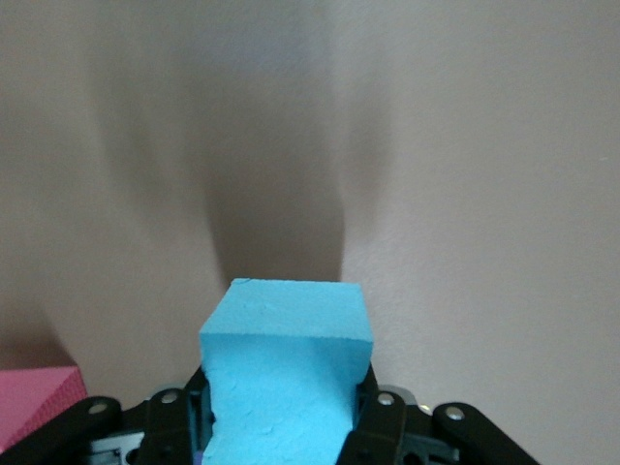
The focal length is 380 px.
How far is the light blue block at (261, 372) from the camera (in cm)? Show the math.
Real size ≈ 5.4 cm
Endpoints: (205, 372), (365, 372)
Size in pixels = 365 - 205 = 160 px
Distance from the camera = focal length · real size / size in pixels = 380 · 5.4 / 160 = 12.8 cm
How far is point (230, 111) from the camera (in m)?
0.186
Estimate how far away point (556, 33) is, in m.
0.174
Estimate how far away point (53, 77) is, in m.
0.183
